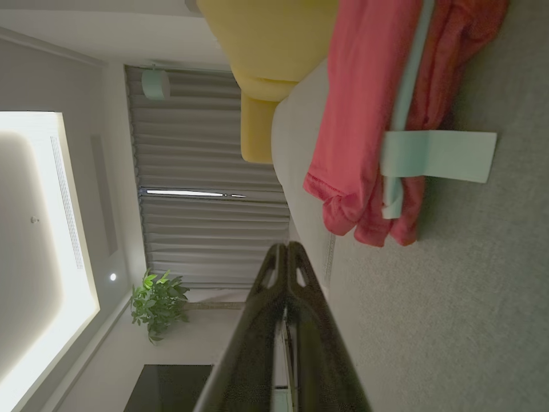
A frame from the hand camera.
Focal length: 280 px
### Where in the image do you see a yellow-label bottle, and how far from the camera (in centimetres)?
I don't see the yellow-label bottle anywhere in the frame.

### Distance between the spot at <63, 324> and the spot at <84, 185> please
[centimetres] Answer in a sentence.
The segment joining the spot at <63, 324> and the spot at <84, 185> has a length of 147 centimetres.

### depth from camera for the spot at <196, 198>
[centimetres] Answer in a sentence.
Seen from the camera, the spot at <196, 198> lies at a depth of 384 centimetres.

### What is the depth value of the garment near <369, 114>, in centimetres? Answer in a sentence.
Looking through the camera, the garment near <369, 114> is about 16 centimetres away.

